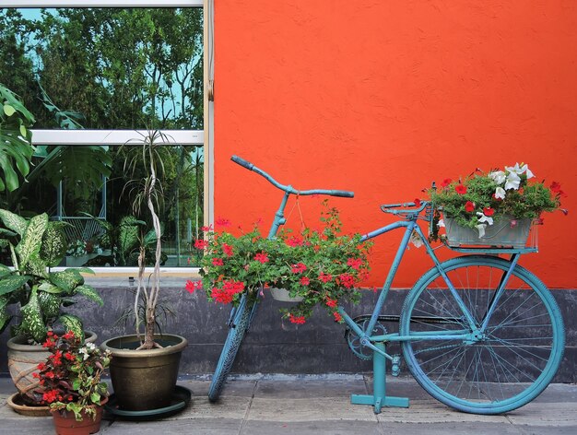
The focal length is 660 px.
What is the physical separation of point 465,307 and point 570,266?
101cm

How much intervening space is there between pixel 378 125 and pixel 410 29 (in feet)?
2.15

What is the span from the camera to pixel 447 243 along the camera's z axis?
11.8 ft

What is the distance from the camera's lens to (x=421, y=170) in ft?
13.9

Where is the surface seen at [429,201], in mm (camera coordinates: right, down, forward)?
(766, -87, 3564)

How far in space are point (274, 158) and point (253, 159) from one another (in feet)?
0.45

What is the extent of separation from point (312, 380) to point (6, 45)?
10.3 feet

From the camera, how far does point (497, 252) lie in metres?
3.54

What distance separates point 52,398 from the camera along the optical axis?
3.18 metres

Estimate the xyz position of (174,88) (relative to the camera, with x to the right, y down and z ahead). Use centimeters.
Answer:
(-79, -90, 458)

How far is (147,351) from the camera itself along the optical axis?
11.3 ft

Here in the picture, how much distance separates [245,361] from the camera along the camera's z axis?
4.30m

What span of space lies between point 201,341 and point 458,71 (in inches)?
95.0

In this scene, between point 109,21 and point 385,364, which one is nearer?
point 385,364

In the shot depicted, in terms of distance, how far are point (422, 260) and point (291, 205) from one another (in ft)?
3.01

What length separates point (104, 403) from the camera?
3316 millimetres

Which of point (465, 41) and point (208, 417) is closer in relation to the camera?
point (208, 417)

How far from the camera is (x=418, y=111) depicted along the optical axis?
13.9 feet

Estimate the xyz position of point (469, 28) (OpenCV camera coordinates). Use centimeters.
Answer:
(116, -122, 423)

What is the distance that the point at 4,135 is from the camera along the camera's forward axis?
4070 mm
